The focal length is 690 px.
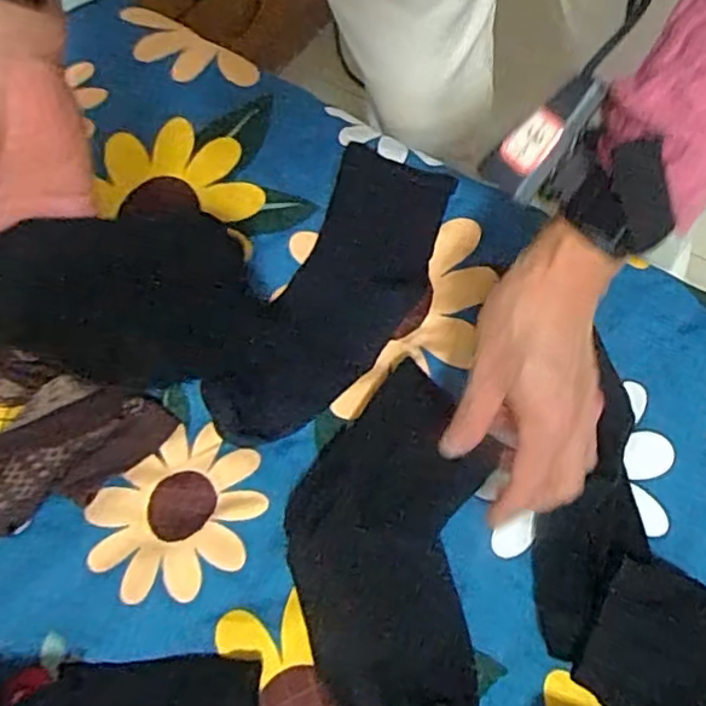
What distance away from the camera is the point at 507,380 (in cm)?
34.2

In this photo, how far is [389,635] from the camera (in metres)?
0.423

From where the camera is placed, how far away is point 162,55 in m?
0.569

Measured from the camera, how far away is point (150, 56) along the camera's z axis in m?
0.568

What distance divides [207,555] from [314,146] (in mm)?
289

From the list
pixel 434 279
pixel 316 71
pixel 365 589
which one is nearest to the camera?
pixel 365 589

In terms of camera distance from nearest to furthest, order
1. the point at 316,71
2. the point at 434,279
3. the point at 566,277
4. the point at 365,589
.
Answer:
the point at 566,277
the point at 365,589
the point at 434,279
the point at 316,71

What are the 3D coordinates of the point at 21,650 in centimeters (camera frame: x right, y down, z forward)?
(-18.4, 16.6, 45.7)

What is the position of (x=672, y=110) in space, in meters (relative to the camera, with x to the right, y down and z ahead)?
(0.133, -0.101, 0.261)

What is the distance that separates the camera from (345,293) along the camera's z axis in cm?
48.8

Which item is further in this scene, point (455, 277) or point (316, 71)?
point (316, 71)

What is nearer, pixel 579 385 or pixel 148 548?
pixel 579 385

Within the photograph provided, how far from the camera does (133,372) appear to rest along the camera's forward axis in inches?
18.51

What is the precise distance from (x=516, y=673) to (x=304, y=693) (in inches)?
4.74

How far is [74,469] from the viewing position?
0.464 metres

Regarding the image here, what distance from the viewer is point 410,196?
49.2 centimetres

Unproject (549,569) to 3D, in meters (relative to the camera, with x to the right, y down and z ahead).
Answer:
(0.117, 0.125, 0.408)

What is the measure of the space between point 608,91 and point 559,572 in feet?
0.887

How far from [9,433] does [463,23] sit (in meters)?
0.424

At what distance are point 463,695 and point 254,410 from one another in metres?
0.206

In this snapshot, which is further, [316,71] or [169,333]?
[316,71]

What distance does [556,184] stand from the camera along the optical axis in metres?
0.312

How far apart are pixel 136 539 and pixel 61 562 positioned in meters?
0.046
